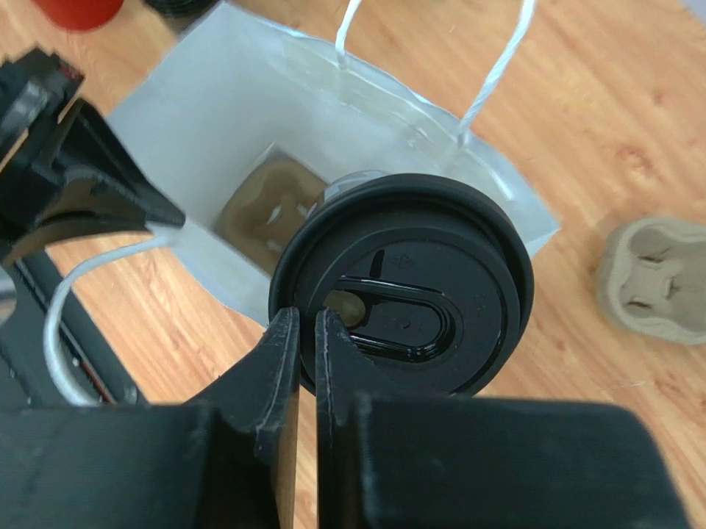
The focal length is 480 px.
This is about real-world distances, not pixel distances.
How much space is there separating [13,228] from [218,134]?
0.230 meters

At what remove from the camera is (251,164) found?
44.8 cm

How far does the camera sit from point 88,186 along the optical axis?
0.561 ft

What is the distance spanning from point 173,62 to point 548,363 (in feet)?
1.415

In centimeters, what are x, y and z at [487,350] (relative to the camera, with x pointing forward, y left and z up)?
(15.8, -4.3, -2.8)

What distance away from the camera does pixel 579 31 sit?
20.85 inches

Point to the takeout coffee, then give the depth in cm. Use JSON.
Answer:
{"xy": [400, 286], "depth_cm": 15.1}

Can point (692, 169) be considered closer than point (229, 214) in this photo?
No

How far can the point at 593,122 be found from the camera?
1.703ft

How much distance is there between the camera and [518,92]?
521 millimetres

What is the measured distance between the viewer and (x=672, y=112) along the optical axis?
522 millimetres

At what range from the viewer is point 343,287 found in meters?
0.150

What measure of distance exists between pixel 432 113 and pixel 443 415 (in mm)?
242

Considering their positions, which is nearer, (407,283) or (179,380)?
(407,283)

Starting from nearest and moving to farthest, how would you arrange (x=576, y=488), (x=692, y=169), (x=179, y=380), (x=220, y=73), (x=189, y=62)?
(x=576, y=488) < (x=189, y=62) < (x=220, y=73) < (x=179, y=380) < (x=692, y=169)

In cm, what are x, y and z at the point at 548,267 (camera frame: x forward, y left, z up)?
(50.1, -19.6, -0.3)

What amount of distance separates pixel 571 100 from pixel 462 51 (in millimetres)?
125

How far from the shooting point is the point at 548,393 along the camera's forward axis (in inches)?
19.20
